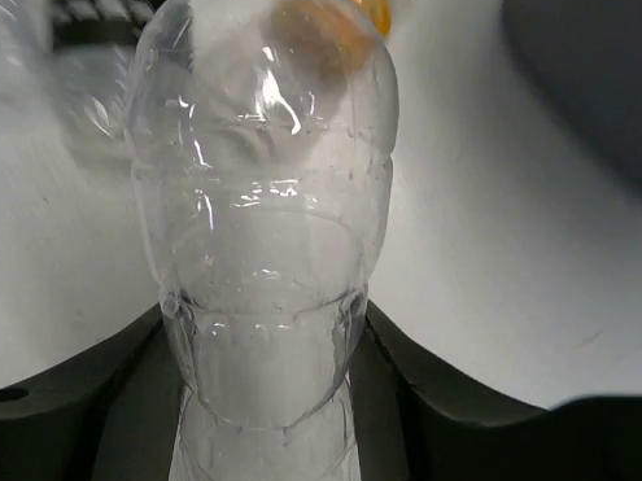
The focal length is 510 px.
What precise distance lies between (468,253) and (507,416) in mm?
251

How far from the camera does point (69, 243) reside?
268 millimetres

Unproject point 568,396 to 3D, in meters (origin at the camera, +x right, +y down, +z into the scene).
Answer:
(0.158, 0.099, 0.329)

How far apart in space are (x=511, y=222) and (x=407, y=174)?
7.1 centimetres

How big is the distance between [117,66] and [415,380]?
186 mm

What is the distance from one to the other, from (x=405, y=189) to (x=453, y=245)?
0.045 metres

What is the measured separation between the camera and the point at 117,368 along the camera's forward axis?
0.086 metres

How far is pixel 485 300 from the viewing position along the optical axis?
12.29 inches

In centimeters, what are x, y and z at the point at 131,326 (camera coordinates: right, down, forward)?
(-4.3, 1.9, 11.2)

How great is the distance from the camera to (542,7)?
11.08 inches

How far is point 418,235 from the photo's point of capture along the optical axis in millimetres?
300

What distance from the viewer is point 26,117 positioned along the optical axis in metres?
0.257

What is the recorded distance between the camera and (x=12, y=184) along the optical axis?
259 mm

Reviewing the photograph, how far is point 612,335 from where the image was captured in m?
0.329

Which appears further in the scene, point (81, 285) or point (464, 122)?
point (464, 122)

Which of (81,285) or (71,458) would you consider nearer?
(71,458)

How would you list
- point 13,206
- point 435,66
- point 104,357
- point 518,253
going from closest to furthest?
point 104,357 → point 13,206 → point 435,66 → point 518,253

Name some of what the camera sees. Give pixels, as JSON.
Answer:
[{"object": "clear bottle", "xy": [263, 227]}]
